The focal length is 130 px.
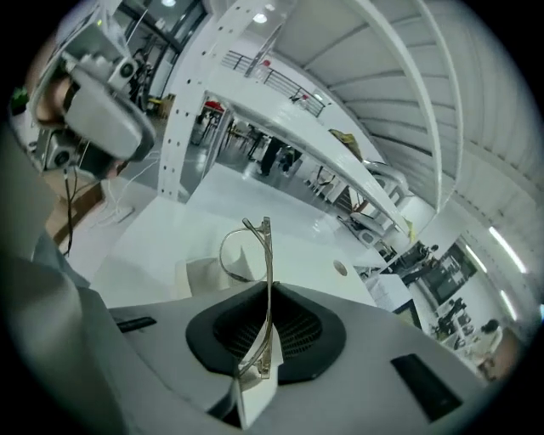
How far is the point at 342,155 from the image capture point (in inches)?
10.97

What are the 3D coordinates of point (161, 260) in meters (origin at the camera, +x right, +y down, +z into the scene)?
(-0.157, 0.062, 0.145)

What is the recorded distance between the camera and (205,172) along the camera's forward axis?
0.74 meters

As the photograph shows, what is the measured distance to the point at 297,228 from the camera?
2.147 feet

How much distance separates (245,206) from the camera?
56.0cm

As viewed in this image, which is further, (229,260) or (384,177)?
(384,177)

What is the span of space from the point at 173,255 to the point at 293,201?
2.827ft

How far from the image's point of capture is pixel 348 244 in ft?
2.90

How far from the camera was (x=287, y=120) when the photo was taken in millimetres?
216

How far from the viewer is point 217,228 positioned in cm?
24.8

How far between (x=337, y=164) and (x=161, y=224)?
1.328 feet

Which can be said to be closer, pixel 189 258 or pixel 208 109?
pixel 189 258

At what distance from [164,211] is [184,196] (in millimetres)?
193

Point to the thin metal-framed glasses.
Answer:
(254, 255)

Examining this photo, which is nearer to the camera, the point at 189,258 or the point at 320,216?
the point at 189,258

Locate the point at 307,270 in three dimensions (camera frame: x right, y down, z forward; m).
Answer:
(0.082, 0.125, 0.281)

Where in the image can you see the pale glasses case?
(200, 273)

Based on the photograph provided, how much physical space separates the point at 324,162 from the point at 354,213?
77.0 centimetres

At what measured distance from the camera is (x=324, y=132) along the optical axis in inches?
9.43
